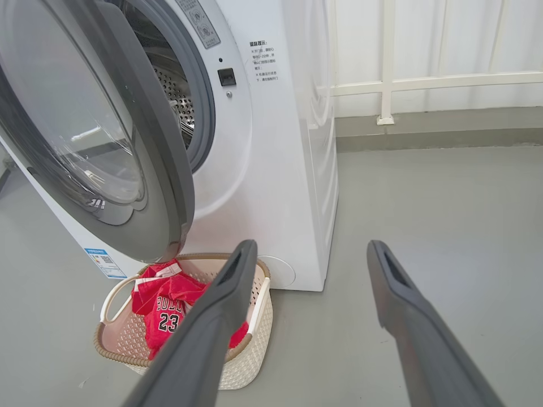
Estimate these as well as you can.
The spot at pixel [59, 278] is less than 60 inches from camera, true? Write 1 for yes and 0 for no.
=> 1
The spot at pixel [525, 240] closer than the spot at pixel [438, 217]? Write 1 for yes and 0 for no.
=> 1
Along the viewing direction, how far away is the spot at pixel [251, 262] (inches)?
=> about 4 inches
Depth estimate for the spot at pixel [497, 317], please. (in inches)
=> about 20 inches
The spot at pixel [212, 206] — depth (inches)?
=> about 22 inches
